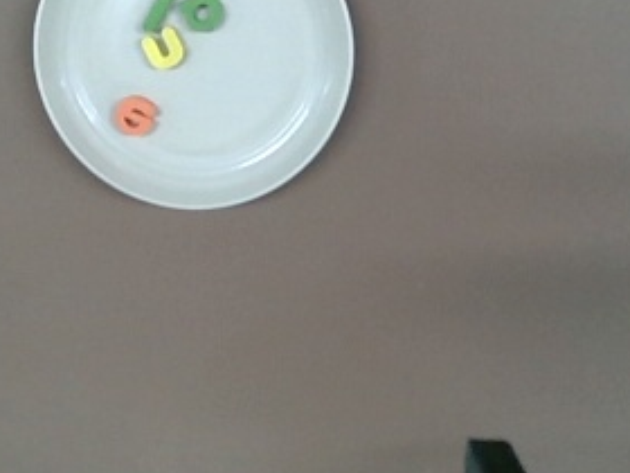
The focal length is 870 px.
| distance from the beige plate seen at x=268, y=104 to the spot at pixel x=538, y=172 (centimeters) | 19 |
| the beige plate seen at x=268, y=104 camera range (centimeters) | 56 |
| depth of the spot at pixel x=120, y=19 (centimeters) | 54 |
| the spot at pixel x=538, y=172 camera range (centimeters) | 59 |
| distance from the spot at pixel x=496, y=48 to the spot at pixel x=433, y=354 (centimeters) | 22 |
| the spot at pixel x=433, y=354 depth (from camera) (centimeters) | 63 |
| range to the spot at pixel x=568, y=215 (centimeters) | 60 |
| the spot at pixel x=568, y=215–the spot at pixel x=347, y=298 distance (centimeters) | 16 |
